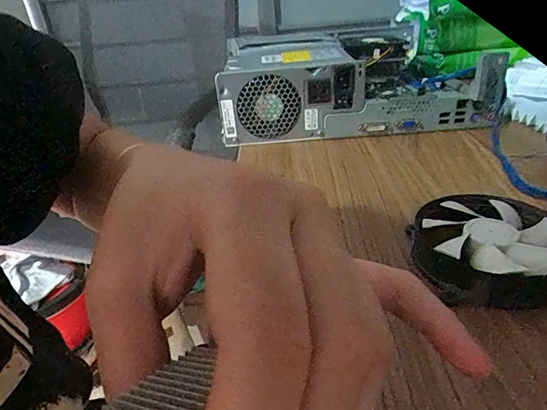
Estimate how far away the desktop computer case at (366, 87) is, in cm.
58.6
